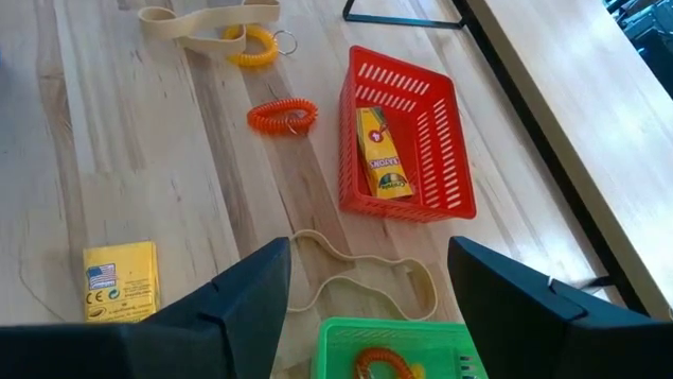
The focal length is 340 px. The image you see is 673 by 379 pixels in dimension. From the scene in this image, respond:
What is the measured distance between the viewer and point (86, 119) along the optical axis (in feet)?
0.823

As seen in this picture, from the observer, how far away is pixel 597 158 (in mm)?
219

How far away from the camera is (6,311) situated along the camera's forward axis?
0.633 feet

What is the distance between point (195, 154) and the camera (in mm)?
272

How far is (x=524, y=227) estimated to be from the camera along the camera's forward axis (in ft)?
1.252

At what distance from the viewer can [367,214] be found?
30.7 centimetres

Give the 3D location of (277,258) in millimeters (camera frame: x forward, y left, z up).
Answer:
(87, 15, -17)

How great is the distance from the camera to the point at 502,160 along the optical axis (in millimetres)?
416

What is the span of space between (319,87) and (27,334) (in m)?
0.337

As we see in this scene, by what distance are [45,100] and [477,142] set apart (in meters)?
0.413

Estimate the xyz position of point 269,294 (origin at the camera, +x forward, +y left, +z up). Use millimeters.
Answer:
(82, 16, -25)

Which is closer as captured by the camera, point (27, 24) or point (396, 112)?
point (27, 24)

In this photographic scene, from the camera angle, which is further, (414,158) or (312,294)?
(414,158)

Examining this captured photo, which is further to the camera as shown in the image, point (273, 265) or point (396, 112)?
point (396, 112)

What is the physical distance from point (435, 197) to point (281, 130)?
0.155 m

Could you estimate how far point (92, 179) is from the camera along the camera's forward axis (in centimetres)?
23.6

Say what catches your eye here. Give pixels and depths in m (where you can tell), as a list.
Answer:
- tan band [358,280]
- red basket [406,137]: 0.369 m

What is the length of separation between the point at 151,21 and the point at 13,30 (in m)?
0.092
